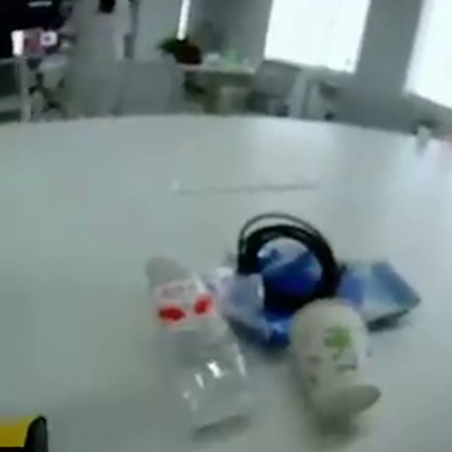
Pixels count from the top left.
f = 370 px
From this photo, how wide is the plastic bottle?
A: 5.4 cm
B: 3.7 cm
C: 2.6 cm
A

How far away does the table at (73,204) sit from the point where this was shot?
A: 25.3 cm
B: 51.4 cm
B

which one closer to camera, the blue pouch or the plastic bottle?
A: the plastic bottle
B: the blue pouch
A

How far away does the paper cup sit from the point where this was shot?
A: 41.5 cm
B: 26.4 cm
B

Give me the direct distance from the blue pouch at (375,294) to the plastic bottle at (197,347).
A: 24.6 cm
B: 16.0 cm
A

